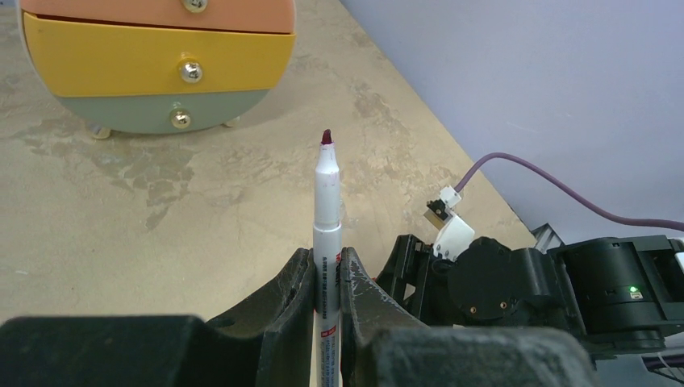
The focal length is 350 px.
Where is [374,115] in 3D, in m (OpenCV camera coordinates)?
(0.052, -0.151, 0.644)

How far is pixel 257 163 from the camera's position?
481mm

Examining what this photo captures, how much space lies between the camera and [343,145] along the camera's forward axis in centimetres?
57.2

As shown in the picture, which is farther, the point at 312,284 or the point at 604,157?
the point at 604,157

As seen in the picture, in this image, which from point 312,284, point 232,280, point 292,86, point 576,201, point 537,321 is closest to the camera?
point 312,284

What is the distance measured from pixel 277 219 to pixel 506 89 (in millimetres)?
493

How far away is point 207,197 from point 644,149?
2.179ft

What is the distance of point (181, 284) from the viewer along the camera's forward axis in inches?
14.50

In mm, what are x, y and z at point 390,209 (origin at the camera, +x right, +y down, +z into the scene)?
(70, 19, 555)

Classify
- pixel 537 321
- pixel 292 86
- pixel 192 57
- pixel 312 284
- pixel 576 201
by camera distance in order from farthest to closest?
pixel 576 201, pixel 292 86, pixel 192 57, pixel 537 321, pixel 312 284

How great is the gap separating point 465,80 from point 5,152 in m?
0.703

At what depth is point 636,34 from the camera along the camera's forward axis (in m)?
0.500

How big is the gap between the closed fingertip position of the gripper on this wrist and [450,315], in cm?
23.6

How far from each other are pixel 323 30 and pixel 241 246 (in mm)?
487

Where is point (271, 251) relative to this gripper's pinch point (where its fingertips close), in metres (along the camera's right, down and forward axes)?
(-0.086, 0.044, 0.283)

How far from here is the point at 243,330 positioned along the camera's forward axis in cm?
6.7

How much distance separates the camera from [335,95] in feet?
2.035

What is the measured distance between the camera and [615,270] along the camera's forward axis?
0.261m

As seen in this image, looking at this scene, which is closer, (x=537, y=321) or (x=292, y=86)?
(x=537, y=321)

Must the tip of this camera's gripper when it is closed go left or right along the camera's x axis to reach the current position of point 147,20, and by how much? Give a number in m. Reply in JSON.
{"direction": "left", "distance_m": 0.158}

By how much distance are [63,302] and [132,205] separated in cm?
11.2

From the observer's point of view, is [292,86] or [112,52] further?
[292,86]

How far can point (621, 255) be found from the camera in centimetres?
26.5

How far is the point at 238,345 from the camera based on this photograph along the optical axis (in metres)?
0.044

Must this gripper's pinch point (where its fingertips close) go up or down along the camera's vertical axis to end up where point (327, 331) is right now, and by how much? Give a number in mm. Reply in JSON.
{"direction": "down", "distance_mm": 27}

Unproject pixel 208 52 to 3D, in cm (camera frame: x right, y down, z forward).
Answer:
(-13.4, -14.1, 33.4)

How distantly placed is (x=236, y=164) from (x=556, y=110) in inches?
21.56
